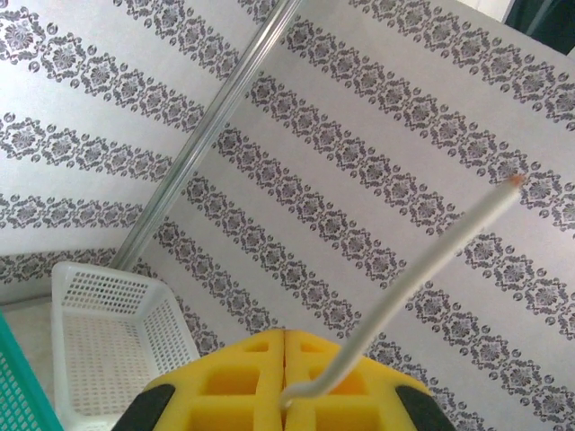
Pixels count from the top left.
The spot at pixel (317, 52) is how far from the camera? Reply in plain English. It's roughly 28.3 inches from the lens.
How far is the spot at pixel (437, 62) from where the picture was taken? Reply in plain English. About 25.1 inches from the camera.
Estimate the camera's range to the spot at pixel (281, 121). Reply in plain English. I'd say 29.5 inches.
